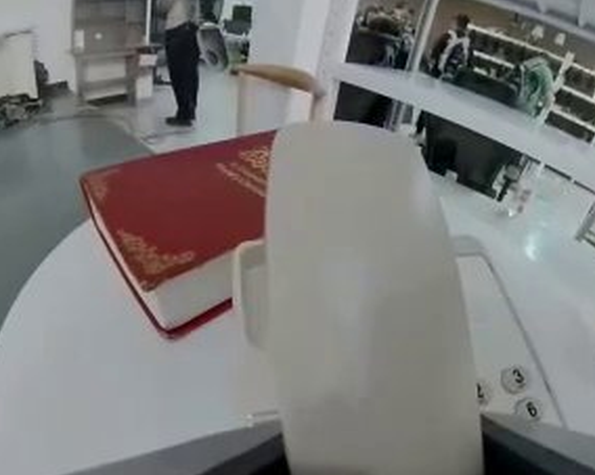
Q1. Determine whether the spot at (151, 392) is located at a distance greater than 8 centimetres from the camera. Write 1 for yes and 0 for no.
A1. 1

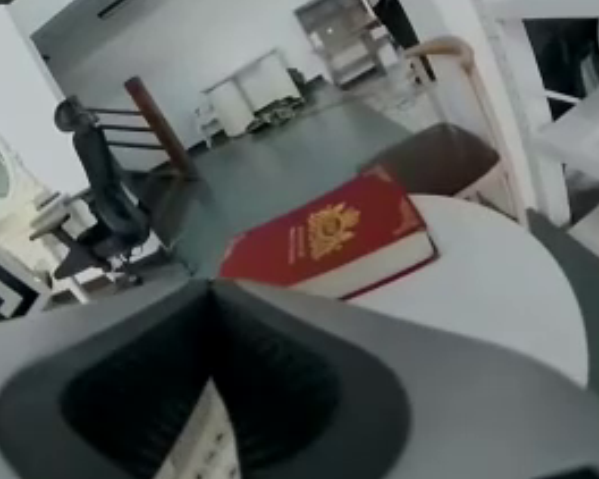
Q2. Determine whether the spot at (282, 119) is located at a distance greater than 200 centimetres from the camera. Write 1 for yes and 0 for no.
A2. 1

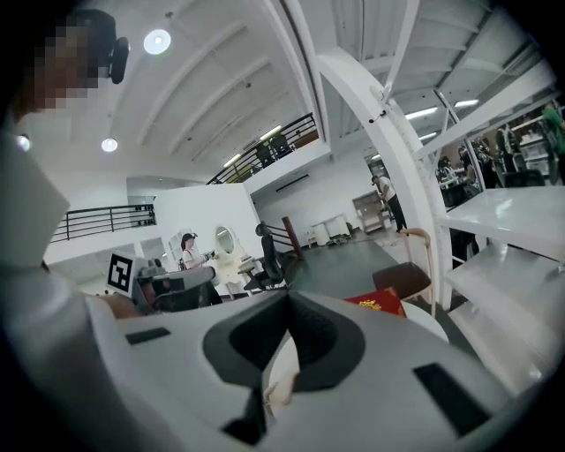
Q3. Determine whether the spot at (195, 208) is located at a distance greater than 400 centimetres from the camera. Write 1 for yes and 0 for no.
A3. 0

